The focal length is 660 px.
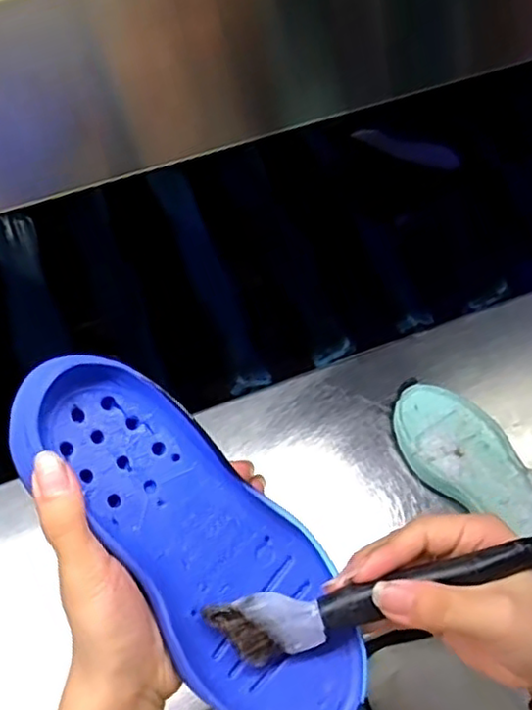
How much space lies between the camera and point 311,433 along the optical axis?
595mm

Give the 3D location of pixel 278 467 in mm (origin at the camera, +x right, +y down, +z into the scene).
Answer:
(12, 102, 585)

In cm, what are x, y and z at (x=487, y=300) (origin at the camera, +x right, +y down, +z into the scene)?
(24.4, -5.9, 72.7)

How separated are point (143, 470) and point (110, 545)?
1.57 inches

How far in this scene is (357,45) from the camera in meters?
0.682

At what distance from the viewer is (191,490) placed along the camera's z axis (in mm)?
308

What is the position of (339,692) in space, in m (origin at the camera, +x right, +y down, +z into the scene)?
(0.035, 0.161, 0.303)

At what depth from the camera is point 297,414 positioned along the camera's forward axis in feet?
1.977

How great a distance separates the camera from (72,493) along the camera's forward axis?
0.267m

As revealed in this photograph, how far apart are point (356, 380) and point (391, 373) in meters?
0.034

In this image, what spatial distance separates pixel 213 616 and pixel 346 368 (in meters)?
0.364

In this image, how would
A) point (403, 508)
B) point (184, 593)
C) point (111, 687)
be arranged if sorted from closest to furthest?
point (111, 687), point (184, 593), point (403, 508)

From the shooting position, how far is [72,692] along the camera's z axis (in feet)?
0.903

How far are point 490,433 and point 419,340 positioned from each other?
0.115 metres

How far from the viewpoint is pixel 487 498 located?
0.546 m

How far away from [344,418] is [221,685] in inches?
13.28

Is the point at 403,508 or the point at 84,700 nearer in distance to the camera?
the point at 84,700

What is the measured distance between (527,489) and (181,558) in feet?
1.155

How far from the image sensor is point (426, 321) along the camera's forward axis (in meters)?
0.708

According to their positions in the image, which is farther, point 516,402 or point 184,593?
point 516,402

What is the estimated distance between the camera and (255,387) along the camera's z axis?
25.96 inches

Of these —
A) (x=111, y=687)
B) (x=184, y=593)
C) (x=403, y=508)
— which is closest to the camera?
(x=111, y=687)
